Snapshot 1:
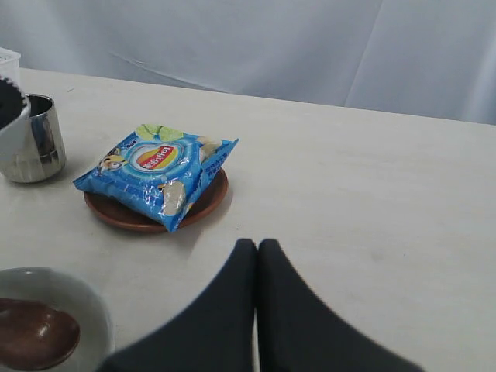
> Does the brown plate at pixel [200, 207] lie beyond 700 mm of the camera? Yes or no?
no
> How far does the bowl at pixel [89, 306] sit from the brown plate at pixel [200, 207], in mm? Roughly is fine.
I get 164 mm.
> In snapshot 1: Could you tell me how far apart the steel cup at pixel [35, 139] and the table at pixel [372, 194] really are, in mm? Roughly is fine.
396 mm
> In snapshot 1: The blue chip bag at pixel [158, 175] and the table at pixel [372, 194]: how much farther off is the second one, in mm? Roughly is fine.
87 mm more distance.
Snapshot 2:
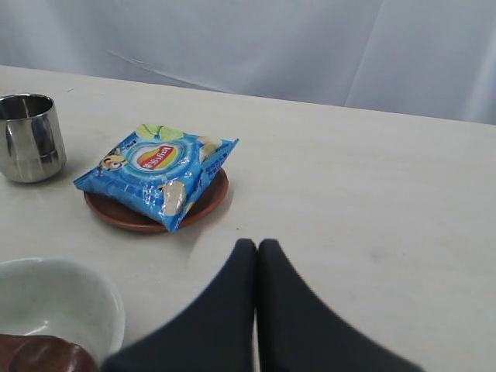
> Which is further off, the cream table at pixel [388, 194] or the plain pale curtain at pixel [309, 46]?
I think the plain pale curtain.
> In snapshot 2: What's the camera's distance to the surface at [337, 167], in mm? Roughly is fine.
Somewhere near 522 mm.
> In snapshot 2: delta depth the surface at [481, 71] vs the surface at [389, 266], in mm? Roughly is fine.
446 mm farther.
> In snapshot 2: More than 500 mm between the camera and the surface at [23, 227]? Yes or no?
no
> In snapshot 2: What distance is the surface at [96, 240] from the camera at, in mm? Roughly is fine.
Around 375 mm.
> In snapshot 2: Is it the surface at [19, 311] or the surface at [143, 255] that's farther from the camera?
I think the surface at [143, 255].
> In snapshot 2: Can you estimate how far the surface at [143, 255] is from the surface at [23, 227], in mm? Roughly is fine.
Roughly 131 mm in a straight line.
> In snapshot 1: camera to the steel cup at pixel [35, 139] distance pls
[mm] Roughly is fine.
Roughly 421 mm from the viewpoint.
